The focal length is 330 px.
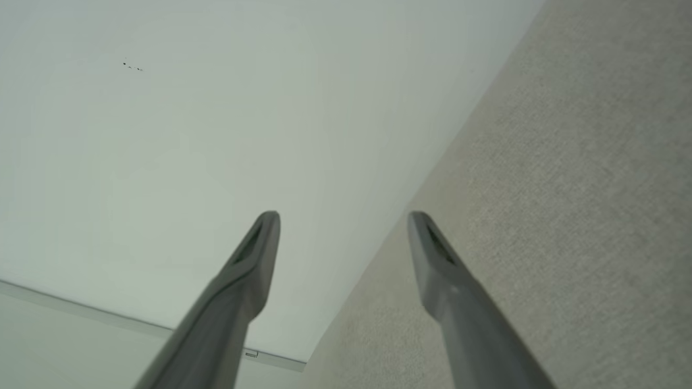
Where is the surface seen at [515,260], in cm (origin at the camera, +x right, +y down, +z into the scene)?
(11.8, 4.6, 22.4)

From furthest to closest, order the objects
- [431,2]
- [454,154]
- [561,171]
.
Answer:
[431,2], [454,154], [561,171]

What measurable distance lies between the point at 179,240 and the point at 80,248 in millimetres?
294

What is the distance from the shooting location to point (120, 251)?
802mm

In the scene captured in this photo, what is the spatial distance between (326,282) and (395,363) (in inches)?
20.01

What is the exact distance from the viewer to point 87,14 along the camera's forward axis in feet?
1.659

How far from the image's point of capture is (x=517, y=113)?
0.291 meters

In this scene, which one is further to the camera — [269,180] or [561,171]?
[269,180]

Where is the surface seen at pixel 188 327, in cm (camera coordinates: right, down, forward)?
(-3.3, 2.8, 6.6)

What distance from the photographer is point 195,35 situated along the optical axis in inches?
20.62

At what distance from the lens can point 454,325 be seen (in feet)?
0.235

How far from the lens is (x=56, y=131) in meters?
0.622

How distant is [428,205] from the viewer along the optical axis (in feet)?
1.291

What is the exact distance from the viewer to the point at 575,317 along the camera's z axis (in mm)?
171

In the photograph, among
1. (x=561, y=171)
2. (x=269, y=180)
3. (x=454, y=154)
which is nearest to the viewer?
(x=561, y=171)

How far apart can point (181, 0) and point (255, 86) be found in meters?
0.167

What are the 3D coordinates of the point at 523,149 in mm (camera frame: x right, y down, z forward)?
(143, -37, 262)

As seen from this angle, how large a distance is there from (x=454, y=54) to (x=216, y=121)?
1.423 feet

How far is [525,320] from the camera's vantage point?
0.198 meters

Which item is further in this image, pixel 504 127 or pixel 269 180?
pixel 269 180

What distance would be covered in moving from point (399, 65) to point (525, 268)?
0.412 meters

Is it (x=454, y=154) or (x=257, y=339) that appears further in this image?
(x=257, y=339)

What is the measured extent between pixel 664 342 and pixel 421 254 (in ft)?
0.431
